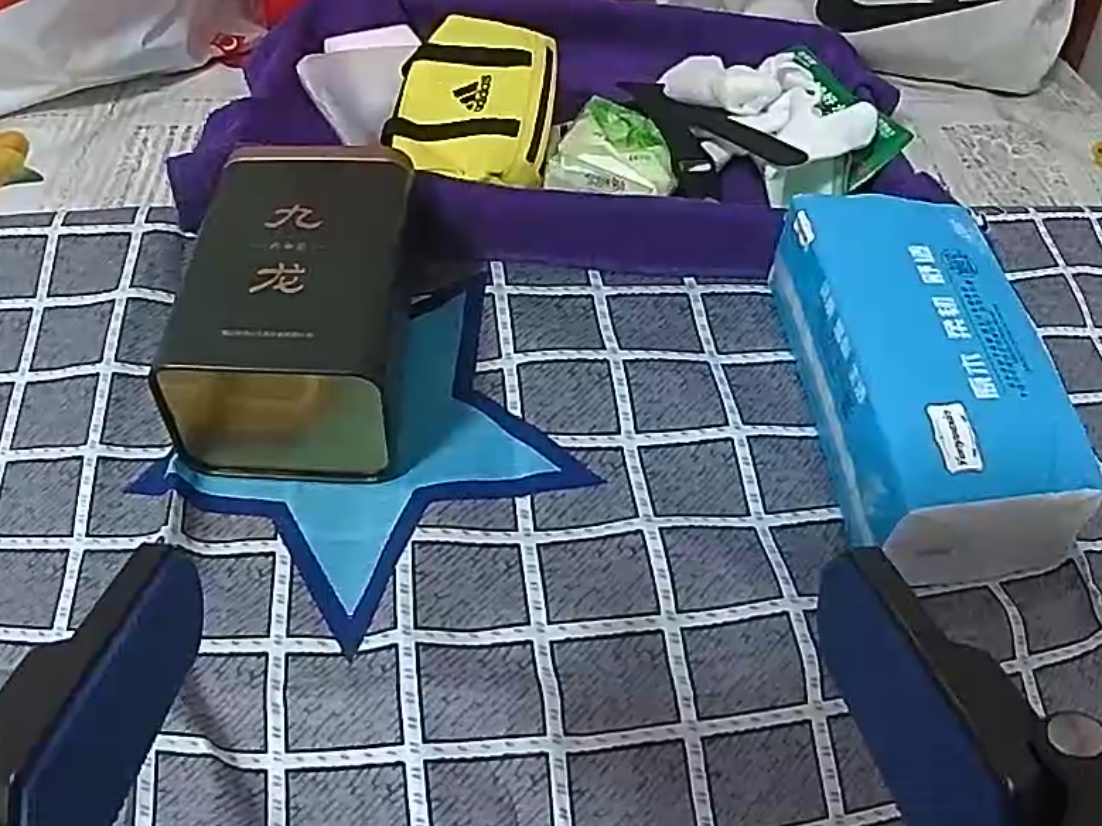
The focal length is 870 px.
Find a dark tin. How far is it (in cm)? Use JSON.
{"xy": [286, 316], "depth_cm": 28.0}
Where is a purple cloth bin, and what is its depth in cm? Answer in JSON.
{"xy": [300, 61], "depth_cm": 42.0}
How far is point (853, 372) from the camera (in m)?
0.288
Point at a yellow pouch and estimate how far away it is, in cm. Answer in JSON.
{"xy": [477, 96], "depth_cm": 40.8}
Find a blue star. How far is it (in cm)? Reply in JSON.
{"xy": [385, 485], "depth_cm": 30.7}
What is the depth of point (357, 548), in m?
0.289
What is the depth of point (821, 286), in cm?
32.0
